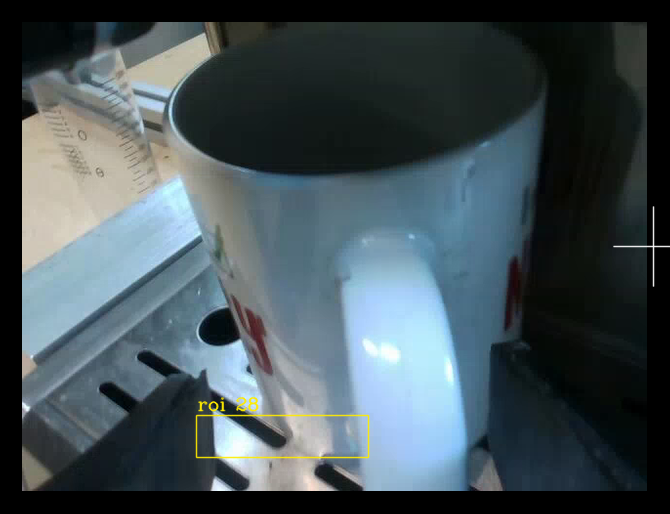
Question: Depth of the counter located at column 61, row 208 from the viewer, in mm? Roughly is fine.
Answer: 390

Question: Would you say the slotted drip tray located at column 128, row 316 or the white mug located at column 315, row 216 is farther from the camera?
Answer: slotted drip tray

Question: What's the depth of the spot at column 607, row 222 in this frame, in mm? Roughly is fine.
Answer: 160

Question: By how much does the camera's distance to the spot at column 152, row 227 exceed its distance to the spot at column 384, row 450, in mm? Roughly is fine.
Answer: 183

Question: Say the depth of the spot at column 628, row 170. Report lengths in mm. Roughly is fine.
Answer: 149

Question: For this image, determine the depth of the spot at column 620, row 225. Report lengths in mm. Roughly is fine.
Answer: 158

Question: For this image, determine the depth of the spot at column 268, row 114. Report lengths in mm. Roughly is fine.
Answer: 164

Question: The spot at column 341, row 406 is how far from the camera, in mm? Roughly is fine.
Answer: 142

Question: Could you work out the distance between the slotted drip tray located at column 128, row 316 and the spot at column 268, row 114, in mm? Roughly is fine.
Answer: 102

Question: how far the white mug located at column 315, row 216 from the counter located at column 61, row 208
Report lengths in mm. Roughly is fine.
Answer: 340

